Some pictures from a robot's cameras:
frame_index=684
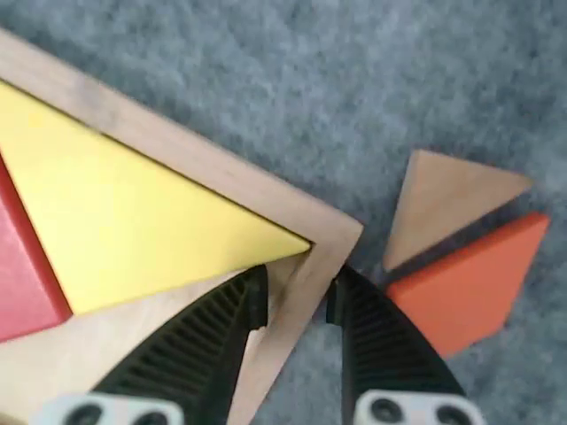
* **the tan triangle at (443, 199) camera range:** 0.111 m
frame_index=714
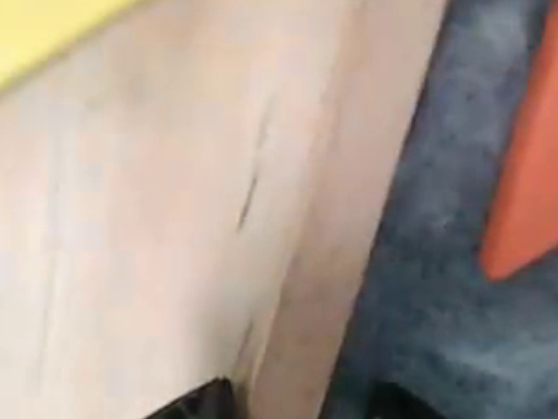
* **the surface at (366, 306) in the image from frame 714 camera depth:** 0.119 m
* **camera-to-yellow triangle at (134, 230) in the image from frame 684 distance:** 0.112 m
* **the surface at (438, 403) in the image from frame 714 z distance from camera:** 0.123 m
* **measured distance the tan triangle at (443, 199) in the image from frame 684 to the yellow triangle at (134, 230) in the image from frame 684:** 0.086 m
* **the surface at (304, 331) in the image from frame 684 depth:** 0.129 m
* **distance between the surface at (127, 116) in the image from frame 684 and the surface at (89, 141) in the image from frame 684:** 0.012 m
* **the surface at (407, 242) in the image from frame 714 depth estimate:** 0.117 m
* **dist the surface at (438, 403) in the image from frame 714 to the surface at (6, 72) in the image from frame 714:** 0.076 m
